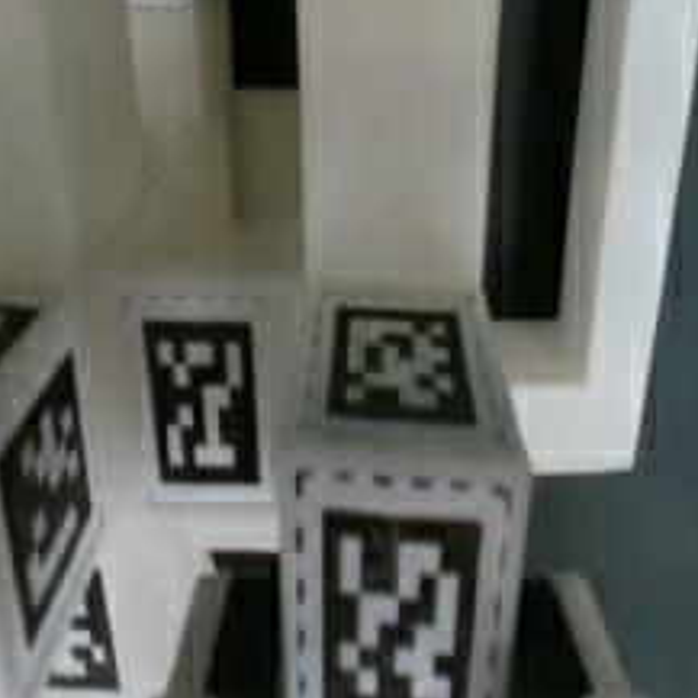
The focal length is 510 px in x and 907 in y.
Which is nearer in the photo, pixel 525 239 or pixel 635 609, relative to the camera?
pixel 525 239

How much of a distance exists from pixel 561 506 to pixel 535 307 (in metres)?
0.054

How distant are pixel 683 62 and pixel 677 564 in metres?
0.133

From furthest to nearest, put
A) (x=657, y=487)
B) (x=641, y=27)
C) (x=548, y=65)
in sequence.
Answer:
(x=657, y=487) > (x=548, y=65) > (x=641, y=27)

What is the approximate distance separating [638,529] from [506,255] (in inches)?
3.63

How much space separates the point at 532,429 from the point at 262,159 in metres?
0.101

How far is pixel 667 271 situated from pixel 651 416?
34 millimetres

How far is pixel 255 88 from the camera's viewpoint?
154 mm

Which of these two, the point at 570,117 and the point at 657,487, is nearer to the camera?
the point at 570,117

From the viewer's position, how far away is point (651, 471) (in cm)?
20.5

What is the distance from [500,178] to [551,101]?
2.1 centimetres

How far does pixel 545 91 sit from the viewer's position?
171 millimetres

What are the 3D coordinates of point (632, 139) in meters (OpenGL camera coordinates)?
(0.080, 0.033, -0.143)

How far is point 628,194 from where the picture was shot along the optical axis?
14.7cm

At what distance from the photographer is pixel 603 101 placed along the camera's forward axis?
0.151 metres

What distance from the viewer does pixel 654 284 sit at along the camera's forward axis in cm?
15.3

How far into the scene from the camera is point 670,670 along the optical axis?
0.756 ft

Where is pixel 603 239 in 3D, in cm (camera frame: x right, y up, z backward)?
(7.6, 1.8, -15.1)

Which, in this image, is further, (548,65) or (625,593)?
(625,593)

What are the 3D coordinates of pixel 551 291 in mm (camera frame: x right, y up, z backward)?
(75, 12, -188)

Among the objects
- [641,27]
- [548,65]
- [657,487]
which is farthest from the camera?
[657,487]

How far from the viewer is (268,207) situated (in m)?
0.155

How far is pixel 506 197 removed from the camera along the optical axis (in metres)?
0.180
